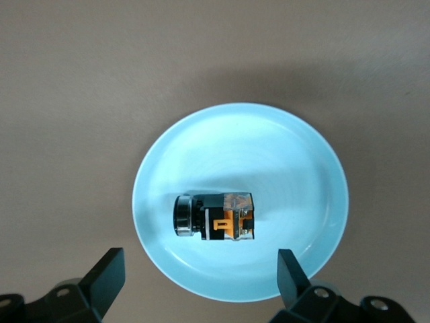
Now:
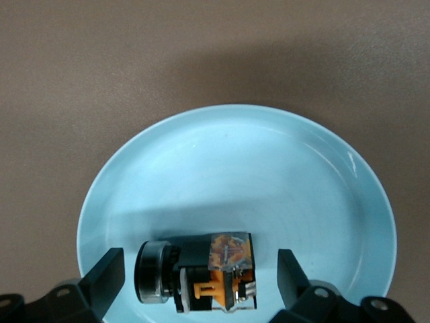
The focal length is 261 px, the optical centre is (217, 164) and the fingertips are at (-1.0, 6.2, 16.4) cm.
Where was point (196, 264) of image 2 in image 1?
[215, 206]
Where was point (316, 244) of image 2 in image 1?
[296, 204]
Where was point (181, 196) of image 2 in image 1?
[204, 165]
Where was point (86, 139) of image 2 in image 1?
[140, 123]
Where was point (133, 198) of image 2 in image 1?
[171, 166]
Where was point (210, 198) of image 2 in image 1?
[224, 167]
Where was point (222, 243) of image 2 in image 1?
[231, 198]
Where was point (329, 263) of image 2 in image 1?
[305, 216]
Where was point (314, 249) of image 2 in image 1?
[295, 207]
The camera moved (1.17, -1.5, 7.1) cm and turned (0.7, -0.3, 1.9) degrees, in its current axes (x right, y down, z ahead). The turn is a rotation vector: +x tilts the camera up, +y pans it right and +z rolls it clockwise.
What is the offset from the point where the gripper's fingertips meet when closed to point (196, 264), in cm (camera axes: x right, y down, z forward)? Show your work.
Same point in image 1: (215, 206)
Lens distortion: small
Without the rotation = (215, 206) rotated by (-0.7, 0.3, -1.9) degrees = (218, 209)
Parallax in y = 209 - 264 = -55 px
Pixels from centre = 209 - 164 = 45 px
Depth = (focal length × move down - pixels from centre × move ahead) / parallax = (261 × (-1.5) - 45 × 7.1) / (-55) = (-391.5 - 319.5) / (-55) = -711 / (-55) = 12.9 cm
Right of the camera = (x - centre x) × depth / focal length = (196 - 217) × 12.9 / 261 = -1.0 cm
Down from the camera = (y - centre y) × depth / focal length = (264 - 164) × 12.9 / 261 = 4.9 cm
From the fingertips = (right, down, depth) - fingertips = (-1.0, 4.9, 12.9) - (-1.0, 6.2, 16.4) = (0.0, -1.3, -3.5) cm
Would the fingertips close on that exact spot? maybe
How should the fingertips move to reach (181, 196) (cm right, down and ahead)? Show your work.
Same point in image 1: (204, 165)
Lens distortion: small
Without the rotation = (204, 165) rotated by (-0.7, 0.3, -1.9) degrees = (205, 169)
Parallax in y = 169 - 196 = -27 px
Pixels from centre = 169 - 164 = 5 px
Depth = (focal length × move down - pixels from centre × move ahead) / parallax = (261 × (-1.5) - 5 × 7.1) / (-27) = (-391.5 - 35.5) / (-27) = -427 / (-27) = 15.8 cm
Right of the camera = (x - centre x) × depth / focal length = (181 - 217) × 15.8 / 261 = -2.2 cm
Down from the camera = (y - centre y) × depth / focal length = (196 - 164) × 15.8 / 261 = 1.9 cm
From the fingertips = (right, down, depth) - fingertips = (-2.2, 1.9, 15.8) - (-1.0, 6.2, 16.4) = (-1.2, -4.3, -0.6) cm
Would the fingertips close on that exact spot? no
